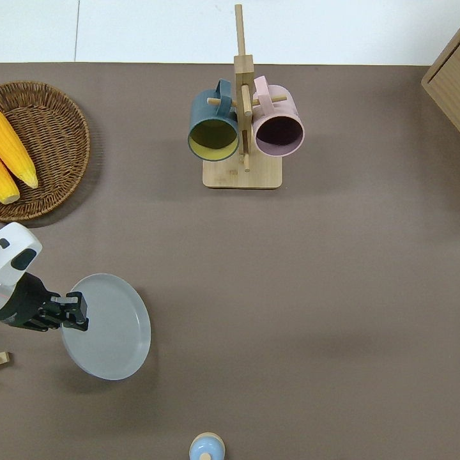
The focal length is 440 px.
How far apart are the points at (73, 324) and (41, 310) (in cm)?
7.5
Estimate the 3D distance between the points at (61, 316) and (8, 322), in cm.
8.2
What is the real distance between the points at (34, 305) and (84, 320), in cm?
12.3
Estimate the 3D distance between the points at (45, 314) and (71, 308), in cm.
3.7
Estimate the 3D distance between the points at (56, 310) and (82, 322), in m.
0.072
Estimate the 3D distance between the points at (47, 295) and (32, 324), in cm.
9.2
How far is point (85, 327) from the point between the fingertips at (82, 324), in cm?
1.3
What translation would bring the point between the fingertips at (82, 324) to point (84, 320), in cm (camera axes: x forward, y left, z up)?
-1.9, -1.1, 1.1
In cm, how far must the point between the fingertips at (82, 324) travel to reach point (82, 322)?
2.8
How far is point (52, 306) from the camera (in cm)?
63.9
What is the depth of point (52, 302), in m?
0.636
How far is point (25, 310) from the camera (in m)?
0.603
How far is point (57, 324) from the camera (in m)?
0.697
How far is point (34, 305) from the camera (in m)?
0.612
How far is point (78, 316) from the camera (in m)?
0.680
